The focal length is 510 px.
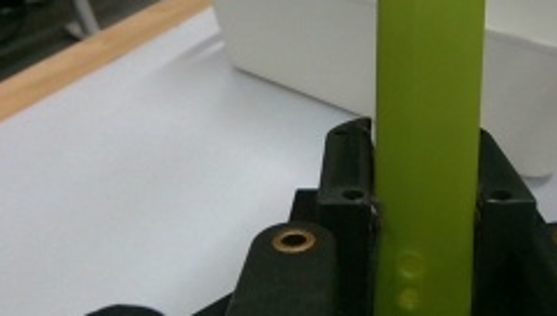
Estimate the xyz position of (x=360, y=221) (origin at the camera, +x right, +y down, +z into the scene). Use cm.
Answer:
(1.3, 1.0, 7.9)

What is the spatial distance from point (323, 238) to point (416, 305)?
0.021 meters

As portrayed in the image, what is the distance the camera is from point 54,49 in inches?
74.41

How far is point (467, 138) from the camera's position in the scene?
2.93 inches

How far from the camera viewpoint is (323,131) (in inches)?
13.49

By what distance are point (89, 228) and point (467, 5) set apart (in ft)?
0.923

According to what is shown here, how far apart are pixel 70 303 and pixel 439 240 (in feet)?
0.792

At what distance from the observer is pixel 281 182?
0.313m

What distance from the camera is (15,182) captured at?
1.152 ft

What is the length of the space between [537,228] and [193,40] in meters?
0.422

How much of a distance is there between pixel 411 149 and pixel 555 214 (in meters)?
0.229

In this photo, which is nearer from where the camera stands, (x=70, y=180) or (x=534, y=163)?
(x=534, y=163)

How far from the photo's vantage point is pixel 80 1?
176.7 centimetres

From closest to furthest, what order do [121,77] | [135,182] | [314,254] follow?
[314,254] < [135,182] < [121,77]

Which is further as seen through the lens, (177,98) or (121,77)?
(121,77)

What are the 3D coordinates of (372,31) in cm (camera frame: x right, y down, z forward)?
(5.5, -7.3, 28.6)

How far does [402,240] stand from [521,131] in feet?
0.704

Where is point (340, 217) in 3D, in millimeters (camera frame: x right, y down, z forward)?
(10, 9, 79)

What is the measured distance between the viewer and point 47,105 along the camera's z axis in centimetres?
41.6

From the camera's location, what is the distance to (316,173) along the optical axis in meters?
0.314

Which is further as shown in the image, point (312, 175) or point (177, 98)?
point (177, 98)

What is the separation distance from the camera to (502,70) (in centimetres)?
24.3

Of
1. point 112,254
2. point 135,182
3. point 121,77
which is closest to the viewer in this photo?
point 112,254
